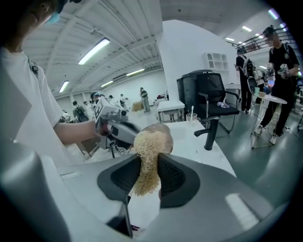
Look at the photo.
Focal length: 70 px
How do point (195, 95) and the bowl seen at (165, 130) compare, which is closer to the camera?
the bowl seen at (165, 130)

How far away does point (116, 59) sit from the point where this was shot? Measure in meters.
roughly 2.44m

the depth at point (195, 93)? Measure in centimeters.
roughly 117cm

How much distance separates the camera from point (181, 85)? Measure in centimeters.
roughly 165cm

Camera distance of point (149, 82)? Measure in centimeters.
roughly 469cm

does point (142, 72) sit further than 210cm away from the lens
yep

